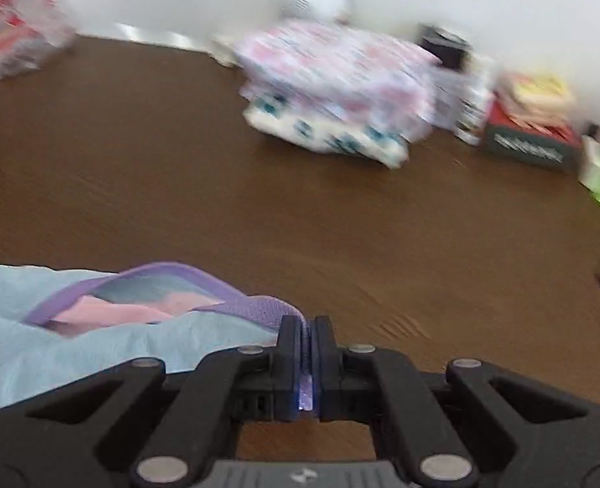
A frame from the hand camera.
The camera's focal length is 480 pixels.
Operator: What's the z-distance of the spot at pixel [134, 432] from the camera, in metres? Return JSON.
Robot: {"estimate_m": 0.072}
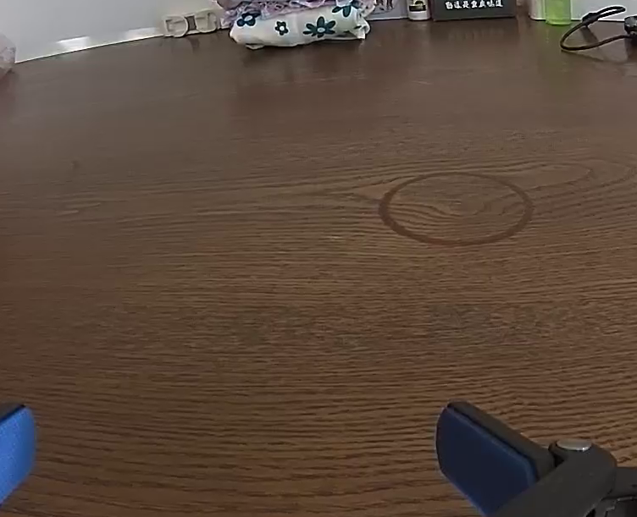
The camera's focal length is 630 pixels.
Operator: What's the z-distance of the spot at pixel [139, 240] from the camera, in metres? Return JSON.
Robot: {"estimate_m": 0.323}
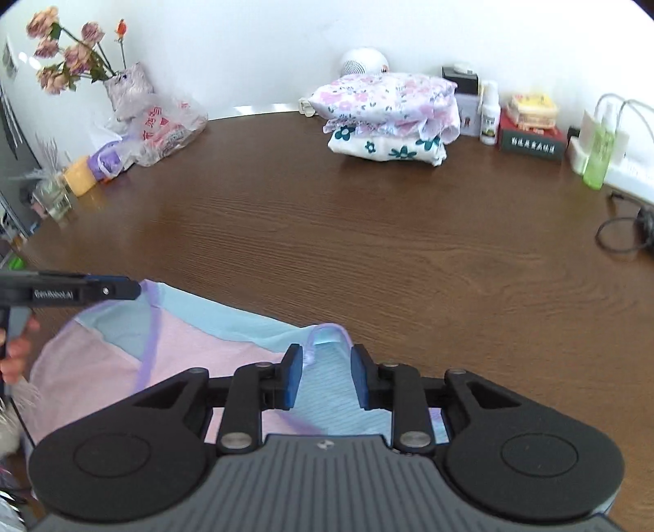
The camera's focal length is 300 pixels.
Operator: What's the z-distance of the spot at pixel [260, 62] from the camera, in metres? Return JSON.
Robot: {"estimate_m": 0.523}
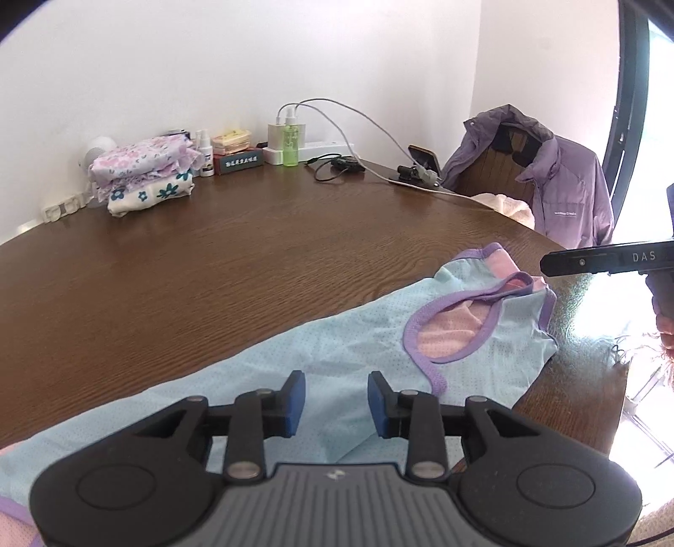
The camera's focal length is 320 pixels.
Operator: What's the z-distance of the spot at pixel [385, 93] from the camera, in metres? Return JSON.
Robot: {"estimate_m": 0.781}
